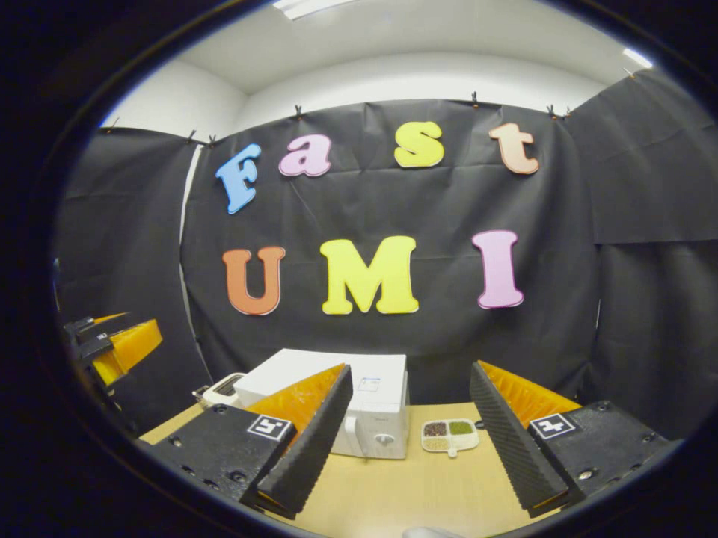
**Tell me how far into the scene the microwave oven at (370, 407) sits, measured from the camera. Measure in centimetres. Reply in plain English.**
Around 40.0 cm.

**So is the food tray at (450, 436) further from the camera than 100 cm, would you say? Yes or no?**
No

**What is the distance between the camera and pixel (465, 415), in centimetres? Reply in plain English.**
Around 57.6 cm.

**Pixel (338, 163) — depth, in centimetres? Reply in plain English.**
Close to 88.1 cm.

**What is the Euclidean distance between the microwave oven at (370, 407) and the food tray at (450, 436), in centimetres? Reply in plain English.**
About 32.5 cm apart.

**distance pixel (260, 421) and pixel (244, 388)
Measure in centimetres. Reply in plain English.**
I'd say 52.1 cm.

